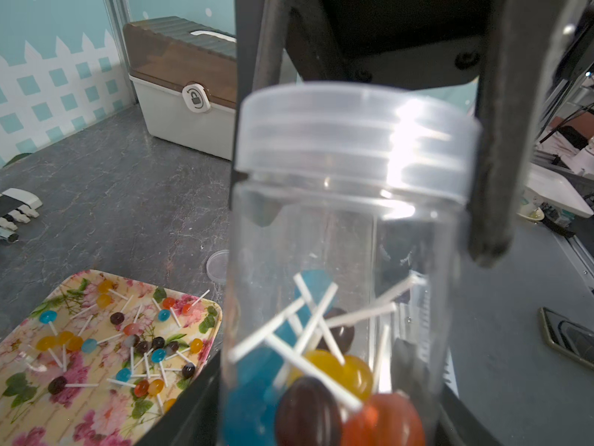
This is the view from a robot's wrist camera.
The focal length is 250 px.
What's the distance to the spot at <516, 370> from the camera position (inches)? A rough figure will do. The spot at <516, 370> sits about 15 in away.
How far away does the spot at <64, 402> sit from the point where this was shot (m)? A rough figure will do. About 0.28 m.
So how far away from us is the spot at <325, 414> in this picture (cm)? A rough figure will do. 5 cm.
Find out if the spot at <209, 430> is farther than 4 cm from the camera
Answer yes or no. Yes
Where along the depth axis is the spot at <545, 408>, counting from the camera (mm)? I'd estimate 339 mm.
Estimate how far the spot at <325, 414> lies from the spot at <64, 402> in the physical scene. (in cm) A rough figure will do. I get 37 cm.
